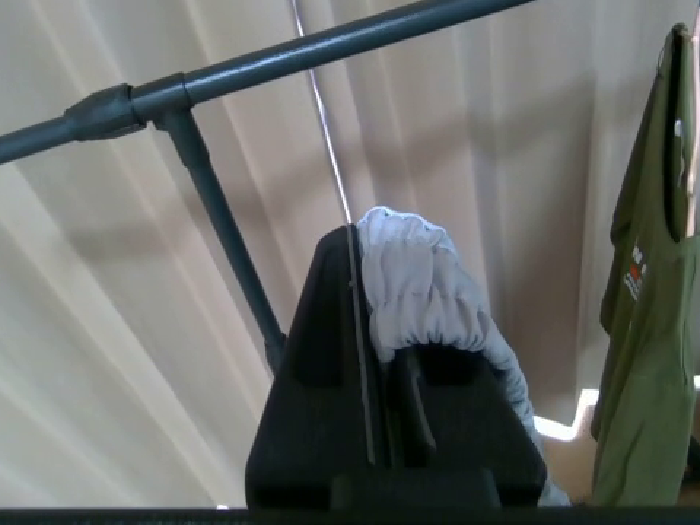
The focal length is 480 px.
estimated depth of point (242, 327)	753 mm.
measured depth of point (384, 83)	566 mm.
true distance point (384, 83) to point (140, 460)	827 mm.
distance camera to point (175, 200)	599 mm.
